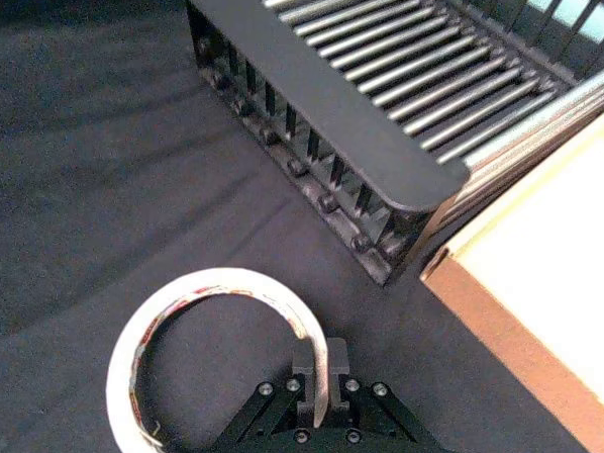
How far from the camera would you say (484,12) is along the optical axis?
0.330 m

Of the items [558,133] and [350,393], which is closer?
[350,393]

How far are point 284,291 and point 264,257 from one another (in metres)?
0.032

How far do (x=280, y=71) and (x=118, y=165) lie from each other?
0.137m

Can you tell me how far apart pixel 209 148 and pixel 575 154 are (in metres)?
0.247

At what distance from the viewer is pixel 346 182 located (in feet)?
0.800

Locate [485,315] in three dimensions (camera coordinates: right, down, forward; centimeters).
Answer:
(9.0, 4.4, 19.2)

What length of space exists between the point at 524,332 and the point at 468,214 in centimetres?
9.5

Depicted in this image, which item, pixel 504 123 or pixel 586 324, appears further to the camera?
pixel 504 123

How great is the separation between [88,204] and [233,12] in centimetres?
14.0

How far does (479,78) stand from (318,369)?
26.2 cm

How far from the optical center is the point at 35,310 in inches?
8.04

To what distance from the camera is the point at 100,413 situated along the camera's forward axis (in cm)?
18.1

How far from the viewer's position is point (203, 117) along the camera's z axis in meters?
0.285

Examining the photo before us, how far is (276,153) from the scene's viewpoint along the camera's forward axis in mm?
263

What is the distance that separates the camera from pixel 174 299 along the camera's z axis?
7.72 inches

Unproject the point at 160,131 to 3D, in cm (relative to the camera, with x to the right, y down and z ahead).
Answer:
(-9.8, -6.5, 27.5)

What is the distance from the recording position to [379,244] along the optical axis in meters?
0.206

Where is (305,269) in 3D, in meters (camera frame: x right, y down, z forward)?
(0.002, 0.024, 0.225)

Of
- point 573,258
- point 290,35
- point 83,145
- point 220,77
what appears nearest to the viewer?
point 290,35

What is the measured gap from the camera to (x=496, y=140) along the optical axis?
17.8cm

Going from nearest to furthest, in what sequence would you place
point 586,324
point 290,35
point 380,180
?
1. point 380,180
2. point 290,35
3. point 586,324

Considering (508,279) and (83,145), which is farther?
(83,145)
